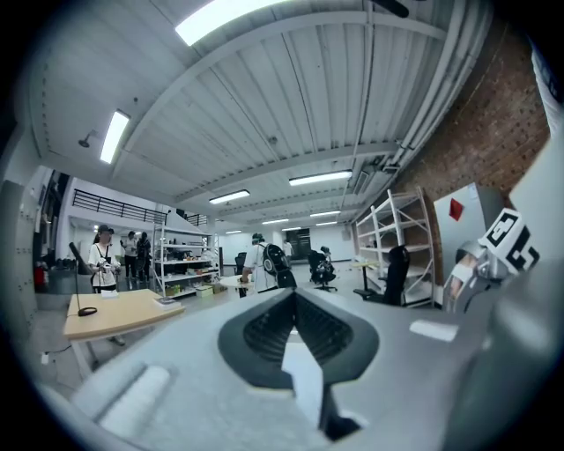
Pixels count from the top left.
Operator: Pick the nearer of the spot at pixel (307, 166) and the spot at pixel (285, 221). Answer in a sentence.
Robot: Between the spot at pixel (307, 166) and the spot at pixel (285, 221), the one more in the foreground is the spot at pixel (307, 166).
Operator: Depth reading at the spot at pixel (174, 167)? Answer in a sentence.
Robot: The image puts the spot at pixel (174, 167) at a depth of 1.94 m.
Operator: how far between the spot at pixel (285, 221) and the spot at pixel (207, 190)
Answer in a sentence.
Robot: Going straight from the spot at pixel (285, 221) to the spot at pixel (207, 190) covers 2.61 m.
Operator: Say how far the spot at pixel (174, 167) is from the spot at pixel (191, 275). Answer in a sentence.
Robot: Going straight from the spot at pixel (174, 167) to the spot at pixel (191, 275) covers 2.69 m.
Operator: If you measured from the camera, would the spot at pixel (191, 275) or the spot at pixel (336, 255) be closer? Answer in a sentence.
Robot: Looking at the spot at pixel (191, 275) and the spot at pixel (336, 255), the camera sits closer to the spot at pixel (191, 275).
